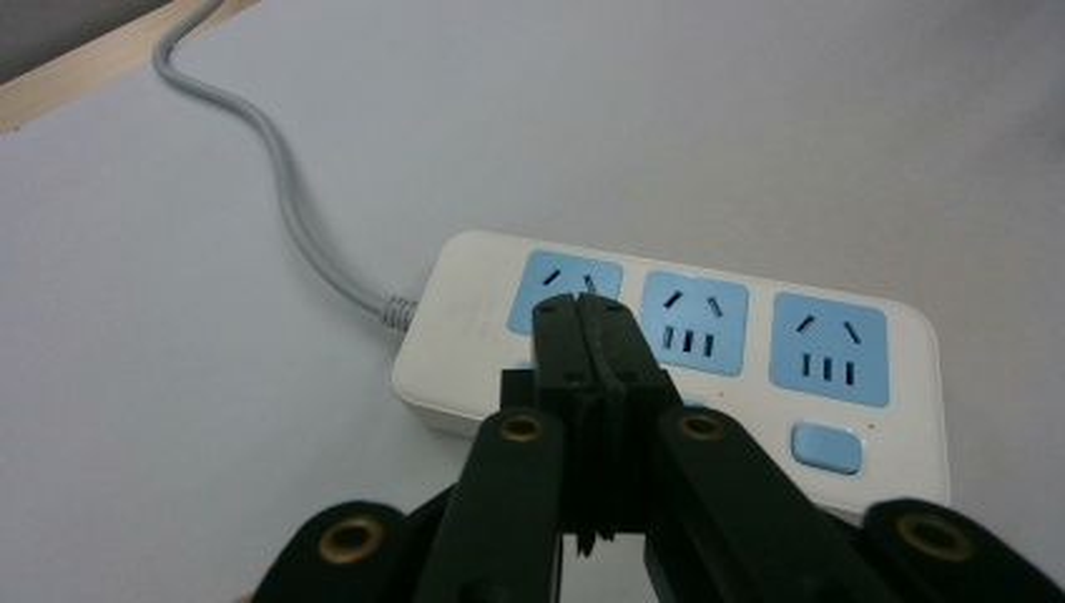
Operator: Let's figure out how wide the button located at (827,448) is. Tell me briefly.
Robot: The width across the button located at (827,448) works out to 1.2 centimetres.
